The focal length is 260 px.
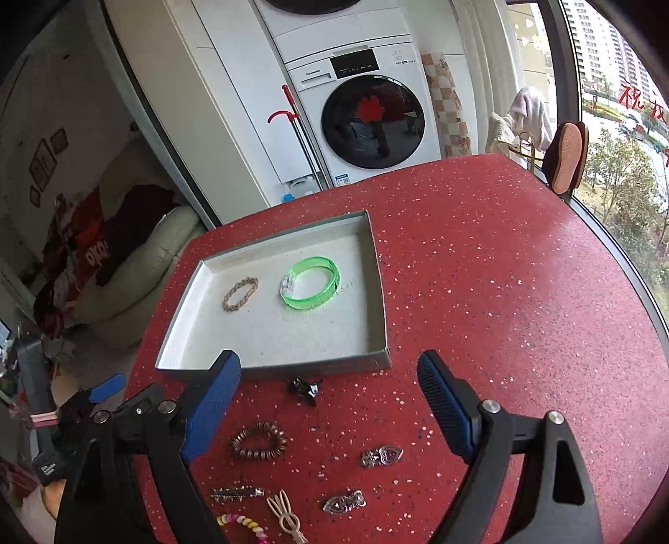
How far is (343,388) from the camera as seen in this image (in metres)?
0.223

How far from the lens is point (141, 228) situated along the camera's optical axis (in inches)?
39.47

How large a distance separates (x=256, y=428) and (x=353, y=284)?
0.188 metres

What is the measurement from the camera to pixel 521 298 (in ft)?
0.694

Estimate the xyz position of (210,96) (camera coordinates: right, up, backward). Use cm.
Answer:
(-43.4, 69.9, -68.5)

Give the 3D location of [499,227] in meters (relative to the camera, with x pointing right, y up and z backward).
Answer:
(0.228, 0.077, -0.281)

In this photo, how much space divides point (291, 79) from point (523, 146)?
96.2 cm

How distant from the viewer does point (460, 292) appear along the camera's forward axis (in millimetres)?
246

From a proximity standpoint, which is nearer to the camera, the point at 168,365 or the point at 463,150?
the point at 168,365

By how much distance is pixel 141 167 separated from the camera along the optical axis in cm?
111.1

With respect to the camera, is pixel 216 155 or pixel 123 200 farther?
pixel 123 200

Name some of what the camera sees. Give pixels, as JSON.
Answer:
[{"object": "brown bead bracelet", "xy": [258, 446]}]

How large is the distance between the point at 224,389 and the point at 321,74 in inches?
48.20

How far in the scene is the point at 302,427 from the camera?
21.0cm

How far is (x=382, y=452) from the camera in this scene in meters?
0.170

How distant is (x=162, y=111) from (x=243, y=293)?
0.953 m

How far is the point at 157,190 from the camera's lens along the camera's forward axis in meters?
1.117

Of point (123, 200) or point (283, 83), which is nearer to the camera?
point (283, 83)
